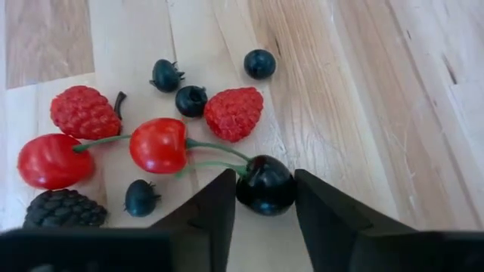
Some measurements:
**Judging by the image, how wide do you think the dark berry seen at column 259, row 60 is? Use a full sentence.**
A gripper closing on the dark berry seen at column 259, row 60 needs an opening of about 15 mm.

**Estimate depth: the dark berry seen at column 259, row 60. Use a full sentence.**
The camera is separated from the dark berry seen at column 259, row 60 by 115 mm.

